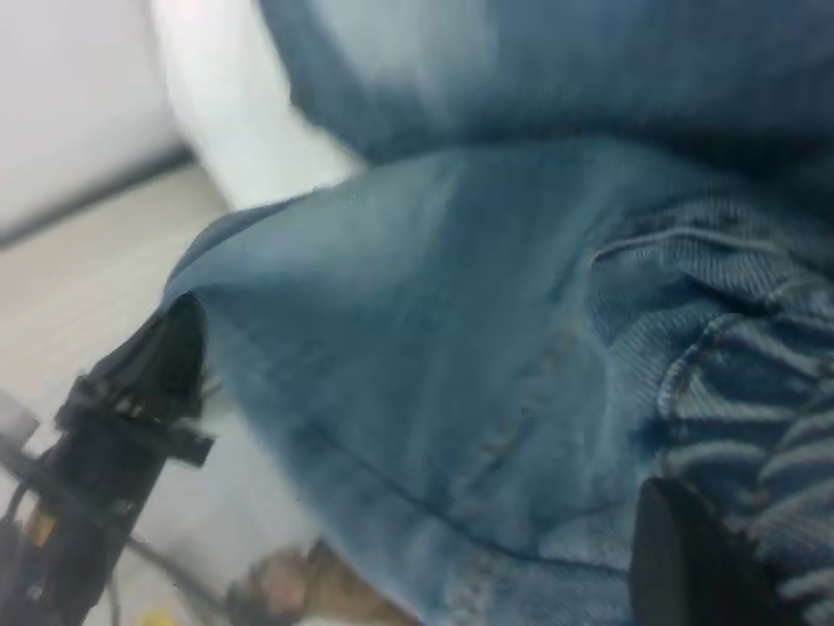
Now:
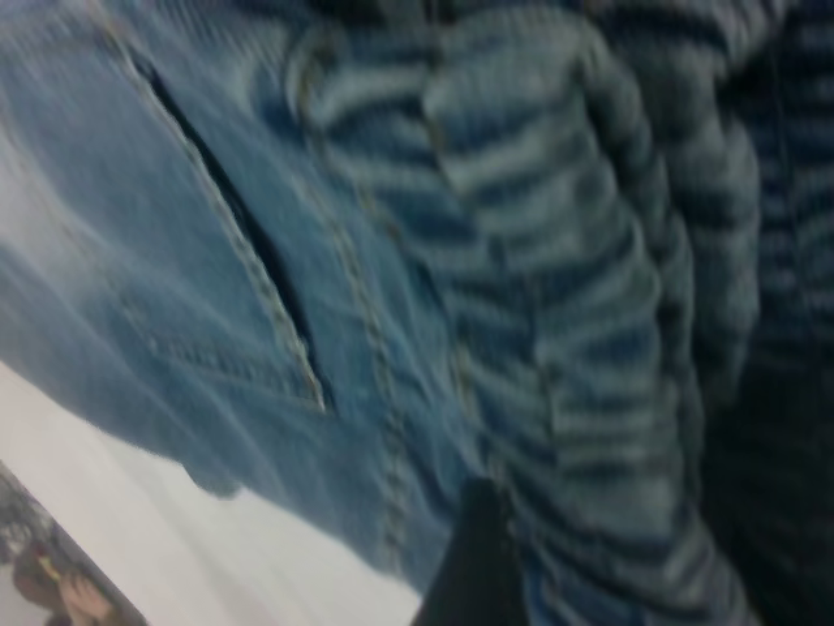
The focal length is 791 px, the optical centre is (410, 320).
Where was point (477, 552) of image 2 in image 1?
on the gripper
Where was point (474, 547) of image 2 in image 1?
on the gripper
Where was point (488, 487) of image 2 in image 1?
on the gripper
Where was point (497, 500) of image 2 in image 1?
on the gripper
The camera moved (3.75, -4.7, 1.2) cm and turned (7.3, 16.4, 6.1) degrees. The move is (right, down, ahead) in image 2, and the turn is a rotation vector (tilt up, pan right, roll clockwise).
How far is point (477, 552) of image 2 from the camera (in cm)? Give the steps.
Same point in image 1: it moves with the camera, so can't triangulate
Estimated depth ≈ 9.9 cm
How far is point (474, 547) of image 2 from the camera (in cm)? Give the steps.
Same point in image 1: it moves with the camera, so can't triangulate
Estimated depth ≈ 10.0 cm
